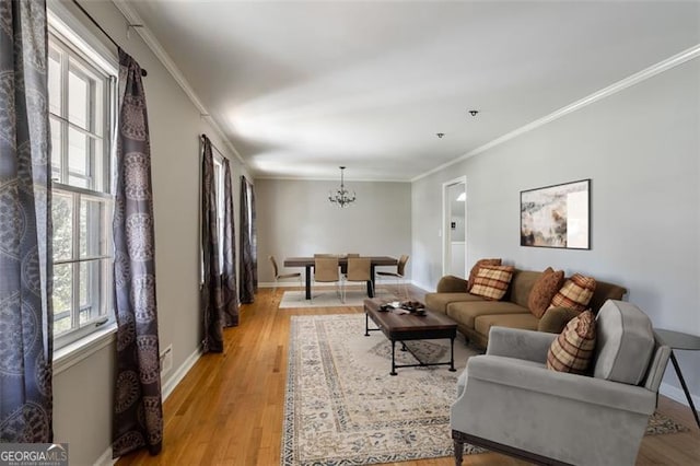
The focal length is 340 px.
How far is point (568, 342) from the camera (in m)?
1.719
